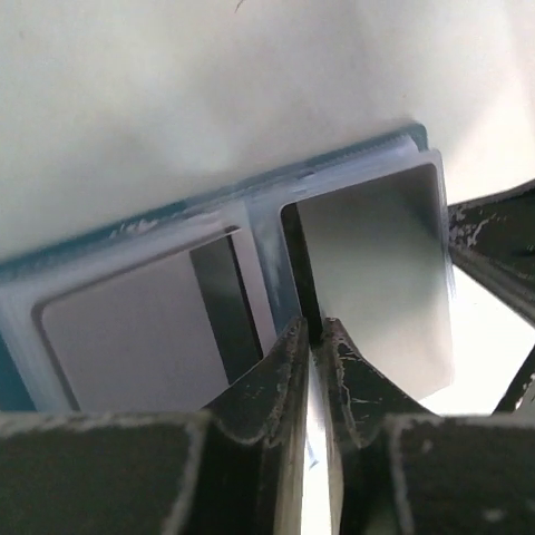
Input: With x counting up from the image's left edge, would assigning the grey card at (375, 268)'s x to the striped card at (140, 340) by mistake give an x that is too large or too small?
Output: too large
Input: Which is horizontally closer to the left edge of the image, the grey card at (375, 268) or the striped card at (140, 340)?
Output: the striped card
